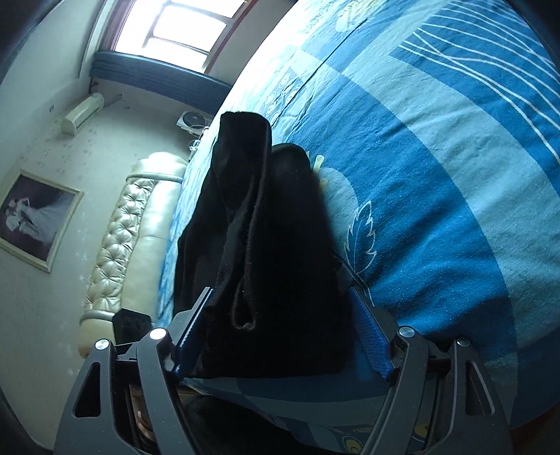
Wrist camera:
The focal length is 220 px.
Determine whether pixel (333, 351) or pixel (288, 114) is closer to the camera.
That would be pixel (333, 351).
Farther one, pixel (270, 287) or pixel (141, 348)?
My answer is pixel (270, 287).
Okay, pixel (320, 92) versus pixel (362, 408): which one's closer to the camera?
The closer one is pixel (362, 408).
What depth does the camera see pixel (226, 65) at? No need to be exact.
I'd estimate 222 centimetres.
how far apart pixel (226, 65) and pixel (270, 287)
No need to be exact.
Roughly 330 centimetres in a straight line.
